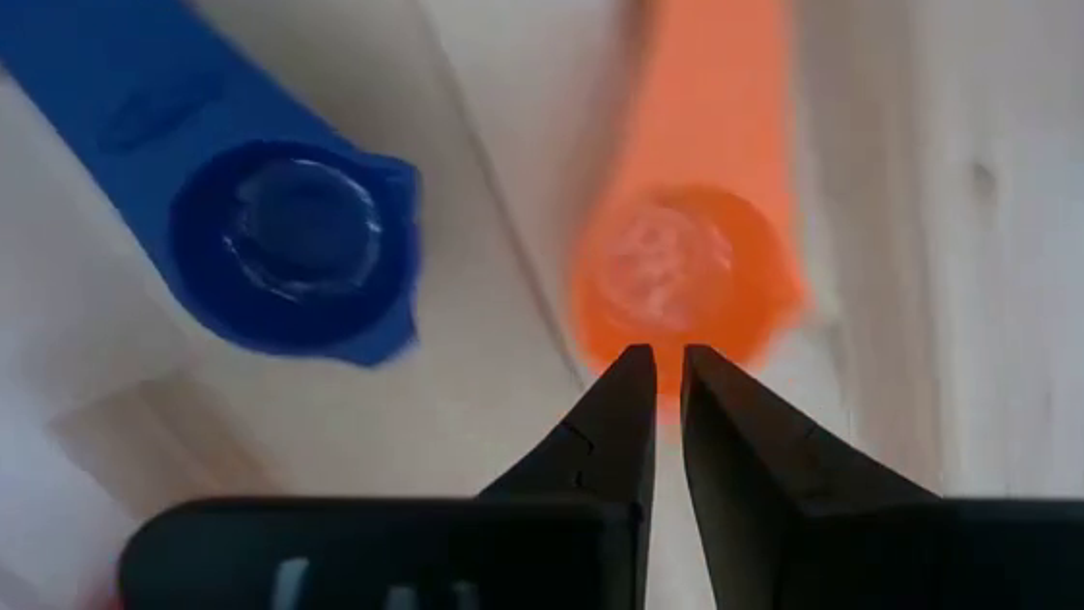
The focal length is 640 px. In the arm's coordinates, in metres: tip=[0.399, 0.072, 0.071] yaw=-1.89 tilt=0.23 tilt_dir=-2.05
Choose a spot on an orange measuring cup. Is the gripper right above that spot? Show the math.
Orange measuring cup: at (686, 271)
Spot straight below the gripper: (600, 251)
Offset right in the picture ≈ 0.023 m
Offset up in the picture ≈ -0.006 m
Picture right, in the arm's axes = (cos(yaw), sin(yaw)) = (cos(-1.89), sin(-1.89)) = (-0.314, -0.949)
Picture up, in the arm's axes = (-sin(yaw), cos(yaw)) = (0.949, -0.314)
Move = offset right · picture right + offset up · picture up = 0.023 · (-0.314, -0.949) + (-0.006) · (0.949, -0.314) = (-0.013, -0.020) m
Target = tip + move = (0.399, 0.072) + (-0.013, -0.020) = (0.386, 0.052) m
Distance to move = √((-0.013)² + (-0.020)²) = 0.024 m
Lined up (within 0.02 m)? 0.024 ≥ 0.02, so no
